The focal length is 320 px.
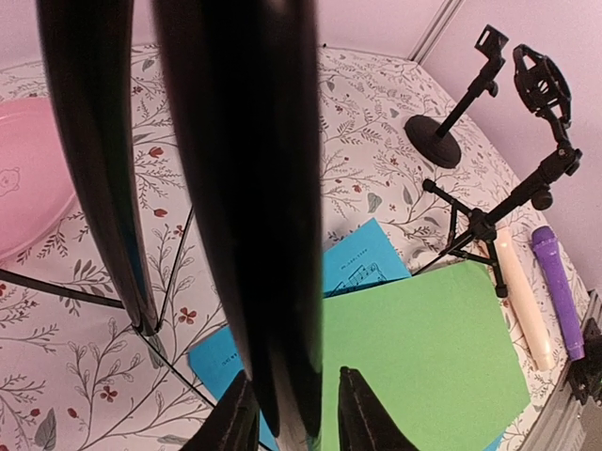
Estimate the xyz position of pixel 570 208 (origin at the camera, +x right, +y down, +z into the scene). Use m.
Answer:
(0.591, -0.029, 0.522)

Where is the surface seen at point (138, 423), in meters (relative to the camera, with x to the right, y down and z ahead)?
(-0.111, 0.141, 0.174)

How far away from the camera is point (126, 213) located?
0.09 meters

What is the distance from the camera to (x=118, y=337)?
7.93 inches

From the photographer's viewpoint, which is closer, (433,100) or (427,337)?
(427,337)

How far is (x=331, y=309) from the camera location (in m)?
0.27

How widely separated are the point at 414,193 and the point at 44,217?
42.0cm

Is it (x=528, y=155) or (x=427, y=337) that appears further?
(x=528, y=155)

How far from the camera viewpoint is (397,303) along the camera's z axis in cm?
29.0

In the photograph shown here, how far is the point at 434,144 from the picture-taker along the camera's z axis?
1.541 ft

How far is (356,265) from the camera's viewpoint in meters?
0.29

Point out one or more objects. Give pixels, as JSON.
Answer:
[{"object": "leg", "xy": [254, 235]}]

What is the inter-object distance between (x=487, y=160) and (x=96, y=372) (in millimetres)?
686

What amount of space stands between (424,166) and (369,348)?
0.30 metres

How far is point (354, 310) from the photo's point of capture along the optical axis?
273 mm

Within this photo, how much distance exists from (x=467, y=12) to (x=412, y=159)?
50.7 centimetres

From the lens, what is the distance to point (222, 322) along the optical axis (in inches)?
9.35

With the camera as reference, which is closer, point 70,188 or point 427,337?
point 70,188
